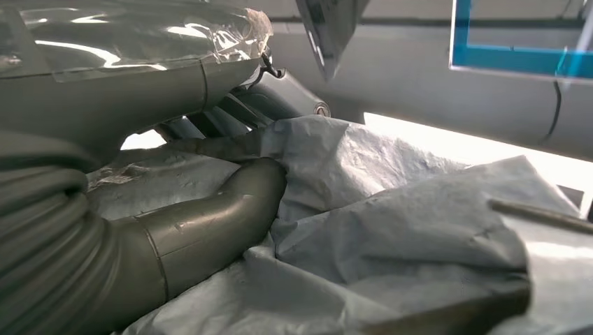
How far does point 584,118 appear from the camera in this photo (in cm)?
174.8

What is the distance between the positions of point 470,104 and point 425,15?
72.3 cm

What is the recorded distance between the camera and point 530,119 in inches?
76.34

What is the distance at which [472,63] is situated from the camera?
1415 mm

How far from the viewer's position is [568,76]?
122.8cm

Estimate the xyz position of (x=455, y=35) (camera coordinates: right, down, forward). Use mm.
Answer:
(693, -584, 1302)

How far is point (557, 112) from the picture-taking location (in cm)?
181.8

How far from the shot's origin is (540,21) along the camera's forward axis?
5.046 feet

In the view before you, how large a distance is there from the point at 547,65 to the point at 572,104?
68.2 centimetres

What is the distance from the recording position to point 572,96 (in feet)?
5.615

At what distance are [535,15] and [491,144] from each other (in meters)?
0.712

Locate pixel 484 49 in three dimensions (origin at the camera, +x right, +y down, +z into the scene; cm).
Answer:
(91.7, -58.3, 145.8)

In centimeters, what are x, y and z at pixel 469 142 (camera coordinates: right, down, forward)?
(97.2, -15.3, 168.4)

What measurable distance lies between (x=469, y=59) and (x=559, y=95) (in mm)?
788

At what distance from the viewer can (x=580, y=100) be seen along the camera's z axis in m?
1.701

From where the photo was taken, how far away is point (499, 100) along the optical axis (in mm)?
1999

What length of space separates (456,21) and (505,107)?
41.50 inches
